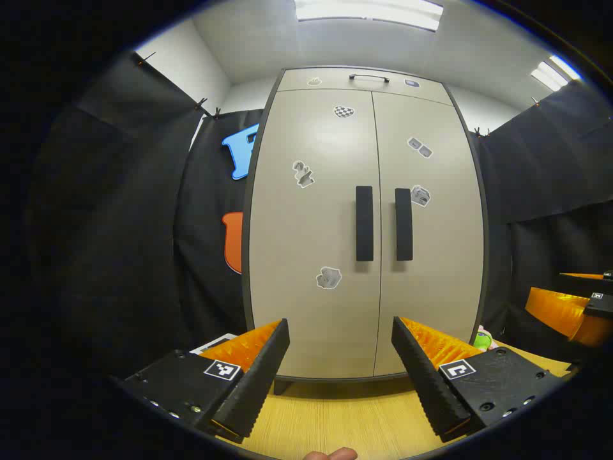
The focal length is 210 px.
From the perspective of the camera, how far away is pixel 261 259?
0.365 meters

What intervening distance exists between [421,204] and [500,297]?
3.526 ft

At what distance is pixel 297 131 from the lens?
384 millimetres

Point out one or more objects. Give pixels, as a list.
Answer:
- slim metal handle [368, 78]

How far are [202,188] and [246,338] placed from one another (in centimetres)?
90.5

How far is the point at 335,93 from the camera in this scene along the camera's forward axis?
1.295 ft

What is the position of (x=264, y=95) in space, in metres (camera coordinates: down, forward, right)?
(-0.878, 0.935, -0.297)

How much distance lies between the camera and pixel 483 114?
0.848 metres

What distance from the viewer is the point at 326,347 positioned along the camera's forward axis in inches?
13.28

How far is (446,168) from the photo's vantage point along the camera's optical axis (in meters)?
0.339

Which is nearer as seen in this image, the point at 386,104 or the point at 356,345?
the point at 356,345

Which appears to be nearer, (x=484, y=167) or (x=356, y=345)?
(x=356, y=345)

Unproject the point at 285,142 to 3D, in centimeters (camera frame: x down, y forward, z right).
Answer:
(-20.2, 38.3, -5.0)

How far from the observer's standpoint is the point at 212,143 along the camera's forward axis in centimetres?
87.5

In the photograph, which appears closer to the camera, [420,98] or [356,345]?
[356,345]

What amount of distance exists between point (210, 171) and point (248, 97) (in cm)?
57.7

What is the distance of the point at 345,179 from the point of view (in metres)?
0.363

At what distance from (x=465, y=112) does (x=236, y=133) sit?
1.513 m
